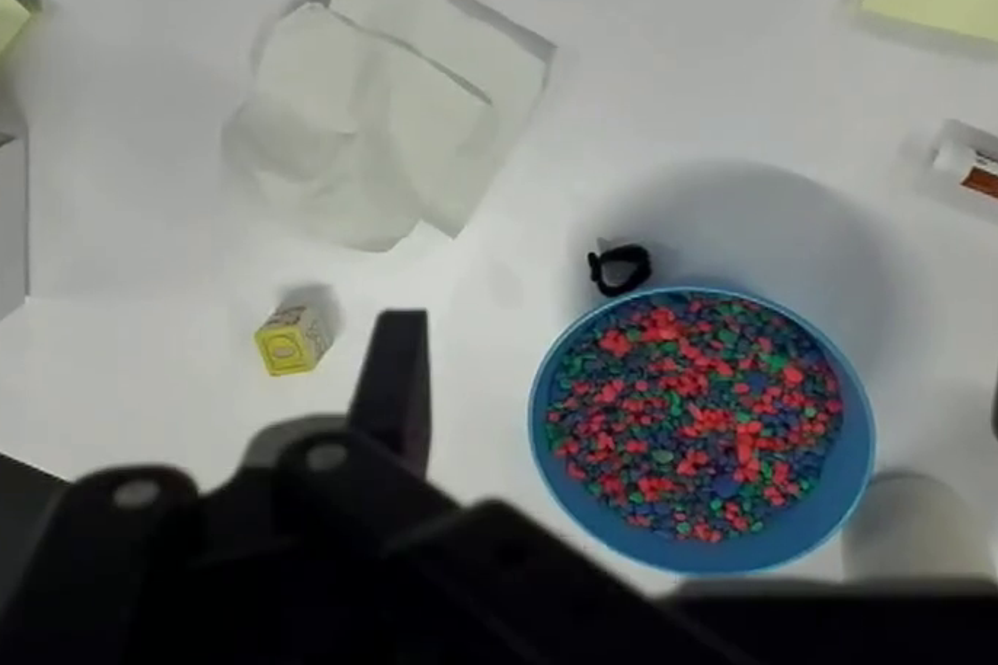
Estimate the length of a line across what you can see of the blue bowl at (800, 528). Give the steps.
True span ≈ 18.0 cm
Edge pixels: (530, 429), (873, 429)
Span in the image = 873 - 530 = 343 px
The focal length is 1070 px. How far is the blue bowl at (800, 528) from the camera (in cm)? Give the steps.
Depth = focal length * true span / span in the image = 1070 * 18.0 / 343 = 56.2 cm
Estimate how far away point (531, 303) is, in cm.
62.4
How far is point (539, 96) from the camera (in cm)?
57.0
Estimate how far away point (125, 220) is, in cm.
66.5
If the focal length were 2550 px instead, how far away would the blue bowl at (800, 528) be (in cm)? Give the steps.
Depth = focal length * true span / span in the image = 2550 * 18.0 / 343 = 133.8 cm
